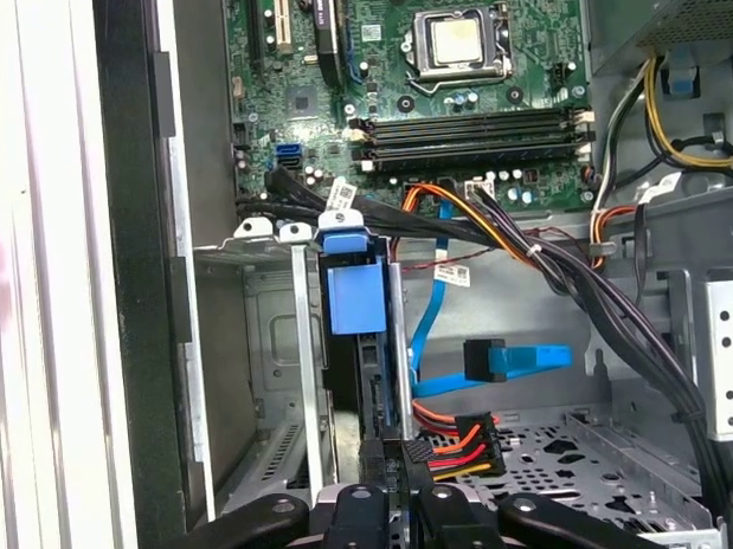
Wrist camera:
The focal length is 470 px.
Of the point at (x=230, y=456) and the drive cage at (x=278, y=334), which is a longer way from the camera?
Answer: drive cage at (x=278, y=334)
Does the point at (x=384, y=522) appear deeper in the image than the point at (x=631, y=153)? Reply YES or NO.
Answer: NO
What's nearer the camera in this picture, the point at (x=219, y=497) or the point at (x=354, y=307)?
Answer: point at (x=354, y=307)
